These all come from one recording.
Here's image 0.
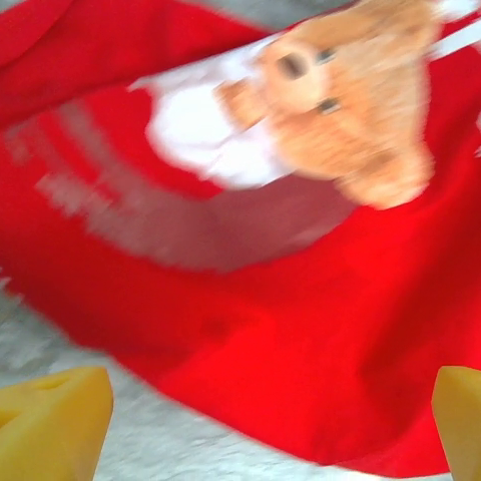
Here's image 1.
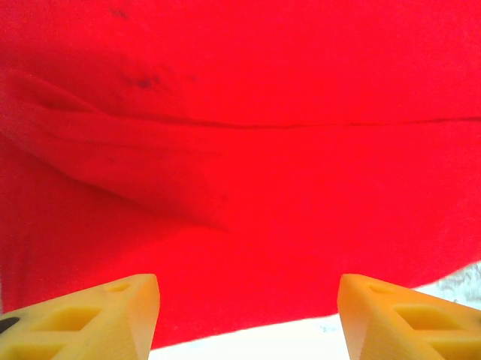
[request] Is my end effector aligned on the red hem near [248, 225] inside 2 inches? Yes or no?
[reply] Yes
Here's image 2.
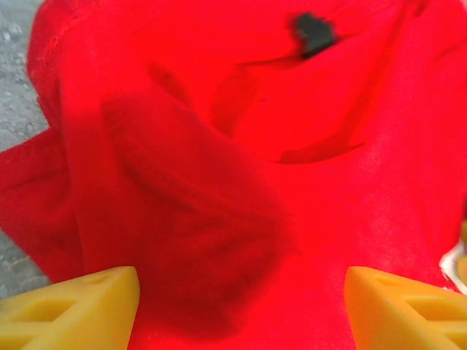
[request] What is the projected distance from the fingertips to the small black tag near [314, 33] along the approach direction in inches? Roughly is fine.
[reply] The forward offset of the small black tag near [314, 33] from the gripper's fingertips along the gripper's axis is 3 inches.
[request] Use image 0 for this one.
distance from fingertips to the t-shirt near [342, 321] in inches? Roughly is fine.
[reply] Distance from the claw tips to the t-shirt near [342, 321] is estimated at 5 inches.
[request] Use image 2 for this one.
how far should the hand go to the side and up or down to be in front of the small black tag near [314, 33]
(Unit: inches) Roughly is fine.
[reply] For a straight-on approach to the small black tag near [314, 33], shift the end effector 1 inch to the right and 3 inches up.
